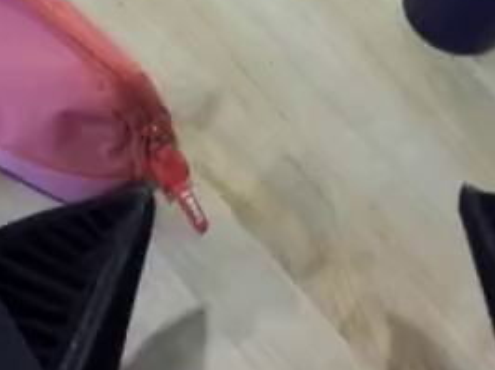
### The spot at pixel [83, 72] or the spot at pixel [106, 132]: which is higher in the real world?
The spot at pixel [83, 72]

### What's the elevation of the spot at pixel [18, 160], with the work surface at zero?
2.7 cm

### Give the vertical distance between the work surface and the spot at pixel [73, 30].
8.7 cm

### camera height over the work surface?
37.2 cm

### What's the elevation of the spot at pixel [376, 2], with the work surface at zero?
0.0 cm

